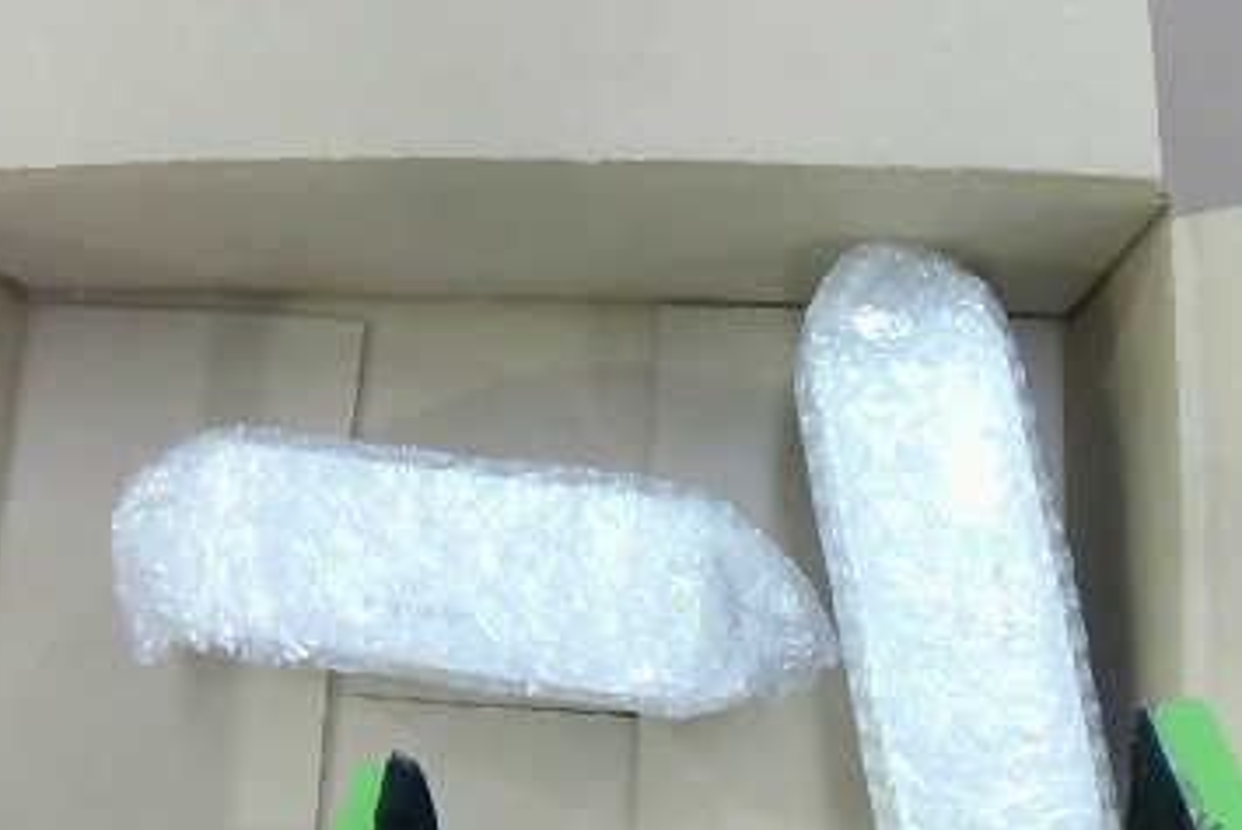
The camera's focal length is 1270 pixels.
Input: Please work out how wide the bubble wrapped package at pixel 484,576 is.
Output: 54 millimetres
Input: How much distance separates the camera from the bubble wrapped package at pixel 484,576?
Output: 288 millimetres
